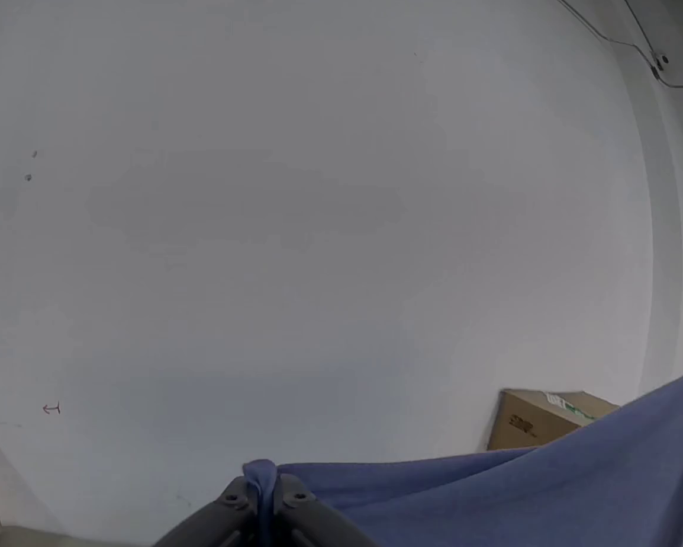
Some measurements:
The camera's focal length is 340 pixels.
Pixel (322,247) appears at a camera distance of thirty inches.
The camera's distance to pixel (489,250) comes out to thirty-seven inches.
The camera is separated from pixel (406,446) by thirty-three inches.
Along the camera's viewing axis, pixel (73,234) is twenty-two inches out.
Along the camera's viewing axis, pixel (424,100) is thirty-five inches out.
Pixel (215,163) appears at a camera distance of twenty-seven inches.
distance from pixel (73,234) to pixel (489,250) is roughly forty-two inches
